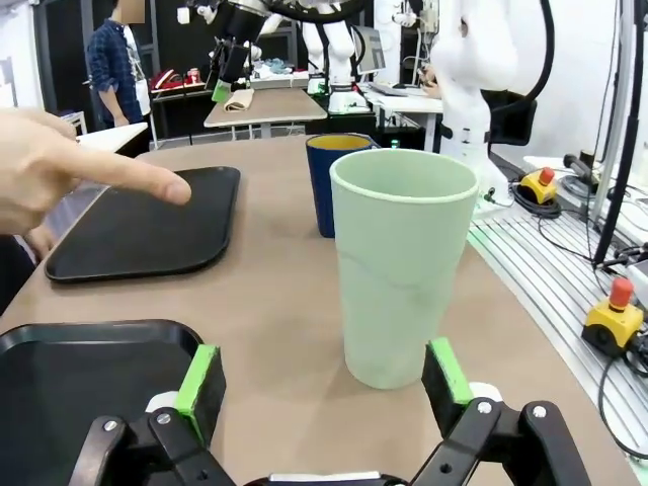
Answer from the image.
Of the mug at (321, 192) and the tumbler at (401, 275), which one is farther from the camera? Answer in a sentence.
Between the tumbler at (401, 275) and the mug at (321, 192), the object deeper in the scene is the mug.

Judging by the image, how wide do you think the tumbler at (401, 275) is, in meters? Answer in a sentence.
The real width of the tumbler at (401, 275) is roughly 0.072 m.

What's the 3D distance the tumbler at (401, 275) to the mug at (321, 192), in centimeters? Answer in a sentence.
From the tumbler at (401, 275) to the mug at (321, 192) it is 24.9 cm.

